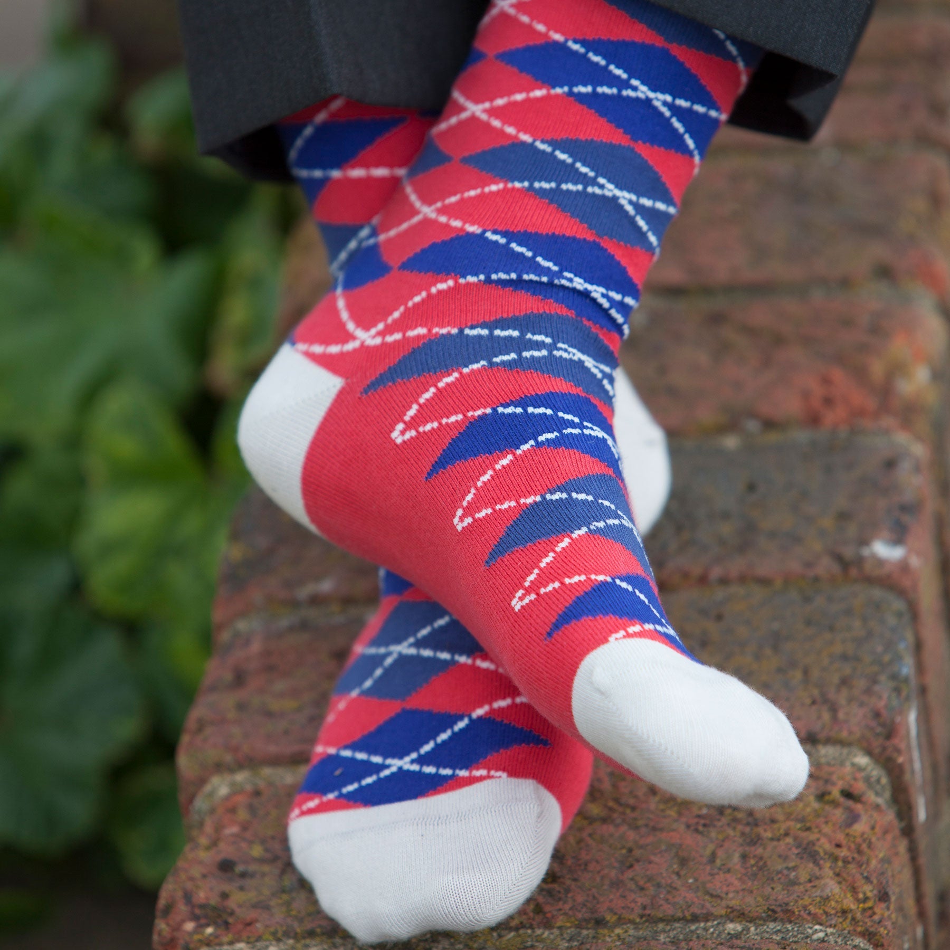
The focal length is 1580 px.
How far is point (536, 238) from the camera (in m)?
0.594
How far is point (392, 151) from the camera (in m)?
0.651
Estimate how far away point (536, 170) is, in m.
0.602
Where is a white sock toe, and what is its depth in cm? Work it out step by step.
Pixel: (428, 858)
Edge pixels: (307, 879), (560, 833)
Size in pixels = √((560 − 307)² + (879 − 833)²) = 257 px
Actual size ≈ 9.0 cm
Depth = focal length × actual size / size in pixels = 1580 × 9.0 / 257 = 55.3 cm
